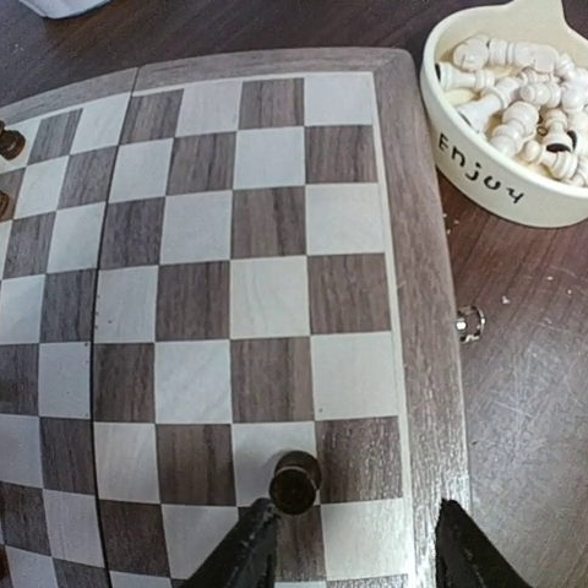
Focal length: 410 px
Tell me the sideways distance I'd have to cover to line up with the plain white bowl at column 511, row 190. In centimeters, please. Leave out the unit. Positive means right.
=> +6.7
What distance along the pointing axis separates the jaws from the chessboard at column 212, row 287 in centimeters? Leave out the unit.
=> 7.6
By how much, and which way, is the chessboard off to the side of the gripper in centimeters? Leave out the unit. Use signs: + is right.
=> -5.5
Tell me whether the jaws would still fall short of the plain white bowl once pushed 5.2 centimetres along their axis.
=> yes
What's the vertical misalignment between the gripper heading and the chessboard, seen in the wrist cam in centimeters? Leave out the unit. Positive means up.
=> +3.1
